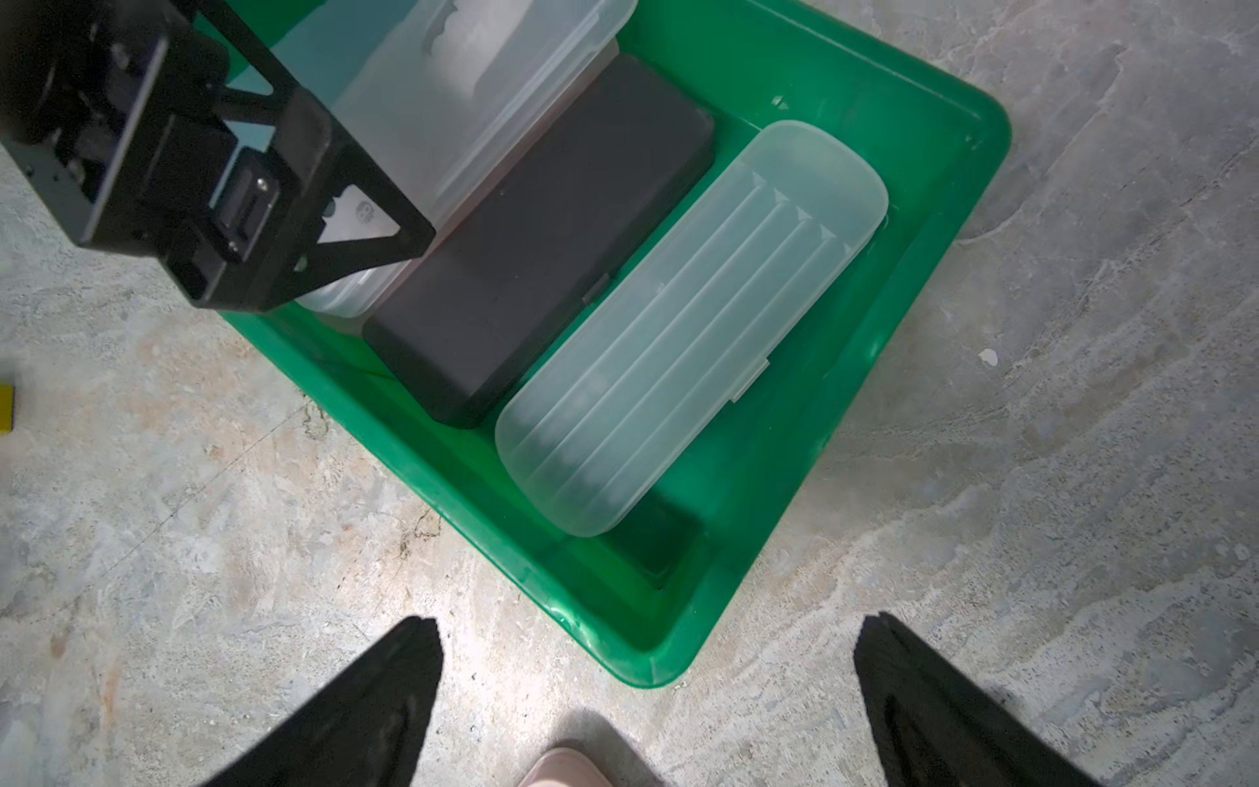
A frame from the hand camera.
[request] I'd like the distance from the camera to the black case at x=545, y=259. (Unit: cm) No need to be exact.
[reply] The camera is 22 cm from the black case at x=545, y=259.
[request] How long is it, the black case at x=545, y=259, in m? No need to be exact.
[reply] Roughly 0.20 m at its longest.
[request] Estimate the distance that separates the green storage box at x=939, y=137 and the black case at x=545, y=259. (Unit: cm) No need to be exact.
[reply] Looks like 18 cm.
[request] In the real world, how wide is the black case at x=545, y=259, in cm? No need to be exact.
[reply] 7 cm
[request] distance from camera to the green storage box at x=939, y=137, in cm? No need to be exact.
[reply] The depth is 19 cm.
